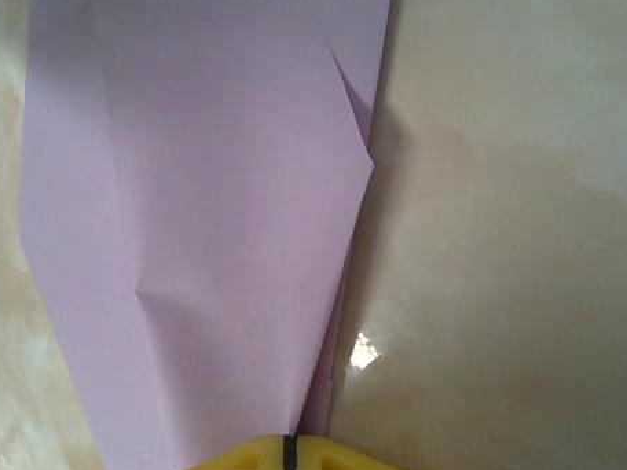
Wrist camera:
Depth of the point at 347,267 from the viewer? A rough figure will do.

9 centimeters

Between the point at 279,353 and the point at 107,99, which is nearer the lens?

the point at 279,353

How far away does the point at 497,122 sit from the point where this was shot? A rough figure will do.

7 centimeters

